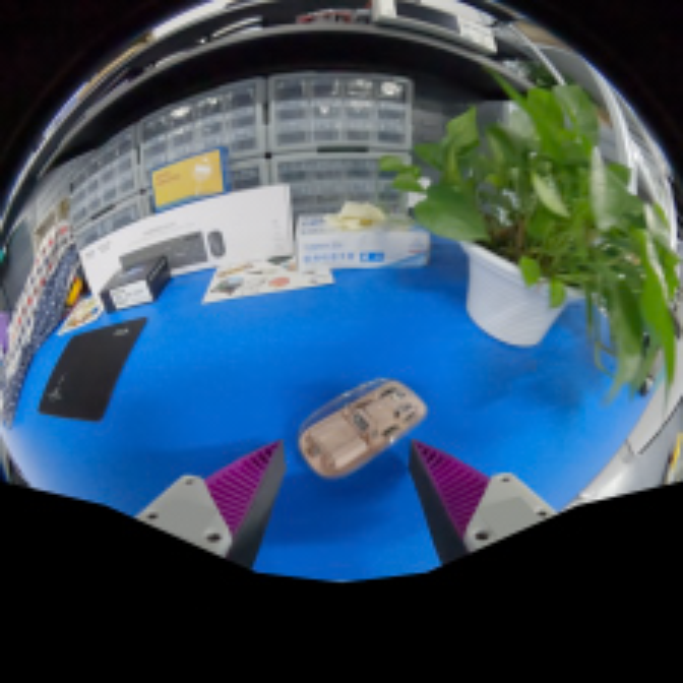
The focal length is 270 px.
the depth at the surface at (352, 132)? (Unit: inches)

15.7 in, roughly.

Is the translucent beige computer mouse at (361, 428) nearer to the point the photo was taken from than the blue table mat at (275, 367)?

yes

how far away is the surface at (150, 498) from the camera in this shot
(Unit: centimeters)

Close to 15.1 cm.

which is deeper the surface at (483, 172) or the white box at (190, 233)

The more distant is the white box at (190, 233).

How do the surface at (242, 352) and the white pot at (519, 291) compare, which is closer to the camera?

It looks like the white pot at (519, 291) is nearer.

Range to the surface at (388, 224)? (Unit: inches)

Depth: 16.6 in.

